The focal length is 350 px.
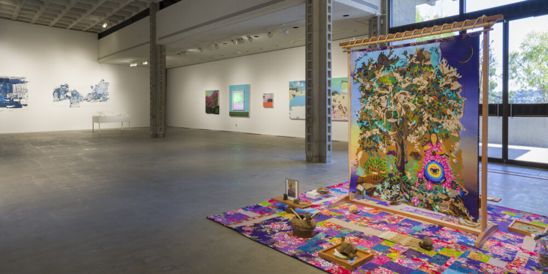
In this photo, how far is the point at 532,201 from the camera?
16.2 ft

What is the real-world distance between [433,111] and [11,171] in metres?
7.85

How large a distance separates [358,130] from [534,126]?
565 centimetres

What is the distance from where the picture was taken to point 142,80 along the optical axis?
22719 millimetres

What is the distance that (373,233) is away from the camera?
3678 mm

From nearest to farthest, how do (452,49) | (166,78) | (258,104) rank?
(452,49)
(258,104)
(166,78)

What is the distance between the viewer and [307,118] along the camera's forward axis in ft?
27.7

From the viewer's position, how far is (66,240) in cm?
345

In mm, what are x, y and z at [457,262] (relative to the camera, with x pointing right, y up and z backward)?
(1558, -1066, -2980)

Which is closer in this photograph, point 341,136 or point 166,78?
point 341,136

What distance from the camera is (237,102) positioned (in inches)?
738

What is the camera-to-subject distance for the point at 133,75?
881 inches

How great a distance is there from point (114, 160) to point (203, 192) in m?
4.21

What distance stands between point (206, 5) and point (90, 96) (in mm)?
12151

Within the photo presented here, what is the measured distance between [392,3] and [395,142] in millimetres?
7065

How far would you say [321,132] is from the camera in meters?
8.34

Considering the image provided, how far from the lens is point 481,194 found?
11.4 feet

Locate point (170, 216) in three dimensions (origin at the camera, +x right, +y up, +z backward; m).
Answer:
(-1.24, -0.96, -4.24)

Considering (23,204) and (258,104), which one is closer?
(23,204)

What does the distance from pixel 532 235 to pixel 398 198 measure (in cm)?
130

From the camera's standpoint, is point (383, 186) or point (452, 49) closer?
point (452, 49)

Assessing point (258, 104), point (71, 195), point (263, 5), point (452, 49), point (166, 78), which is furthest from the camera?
point (166, 78)

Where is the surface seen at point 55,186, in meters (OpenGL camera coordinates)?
(-3.66, -0.82, -5.88)
